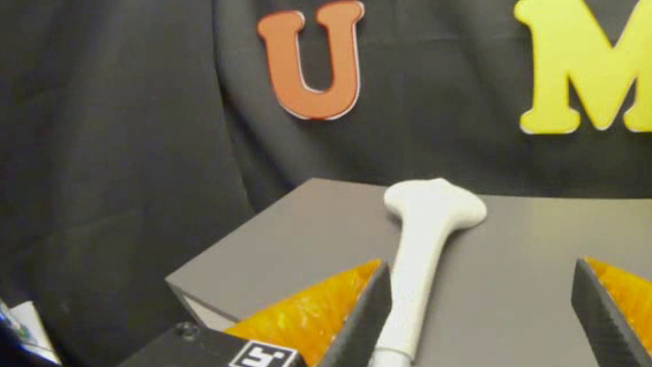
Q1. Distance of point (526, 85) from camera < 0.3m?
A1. no

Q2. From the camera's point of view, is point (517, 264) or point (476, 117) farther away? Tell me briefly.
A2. Point (476, 117) is the farther one.

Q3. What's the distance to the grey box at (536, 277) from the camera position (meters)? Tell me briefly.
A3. It's about 0.292m away.

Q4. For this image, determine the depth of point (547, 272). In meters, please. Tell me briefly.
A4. Depth: 0.292m.

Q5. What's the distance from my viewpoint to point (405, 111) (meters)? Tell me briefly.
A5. About 0.734m from the camera.

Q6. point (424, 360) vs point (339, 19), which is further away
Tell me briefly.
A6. Point (339, 19), it's more distant.

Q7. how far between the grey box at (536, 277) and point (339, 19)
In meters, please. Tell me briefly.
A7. ~0.656m

